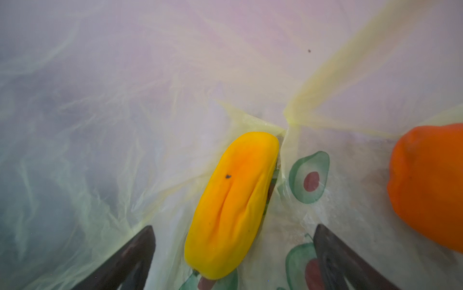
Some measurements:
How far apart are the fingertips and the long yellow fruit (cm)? Distance is 3.5 centimeters.
